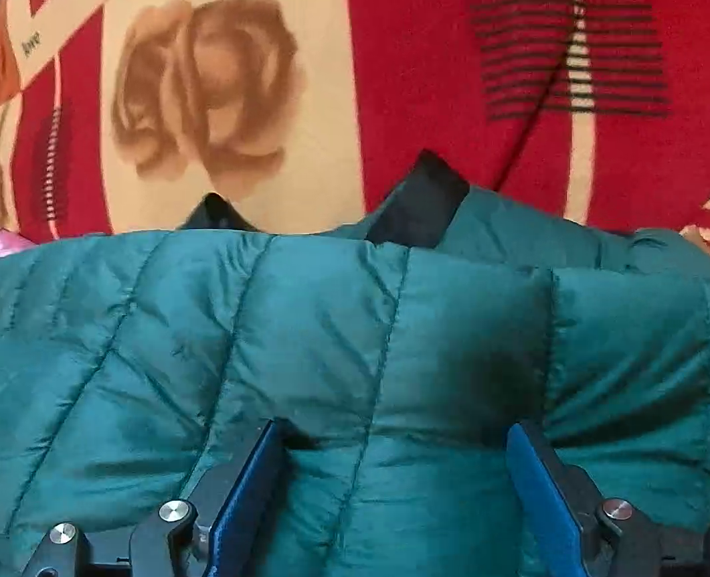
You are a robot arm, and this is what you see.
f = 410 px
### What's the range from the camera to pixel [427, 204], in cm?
Looks like 18 cm.

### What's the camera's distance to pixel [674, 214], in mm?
Looks like 164 mm.

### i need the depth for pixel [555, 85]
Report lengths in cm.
Pixel [555, 85] sits about 17 cm away.

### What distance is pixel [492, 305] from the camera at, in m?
Roughly 0.11 m.

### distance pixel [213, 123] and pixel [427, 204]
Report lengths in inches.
They're about 7 in apart.

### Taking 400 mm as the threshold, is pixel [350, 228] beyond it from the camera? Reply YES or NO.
NO

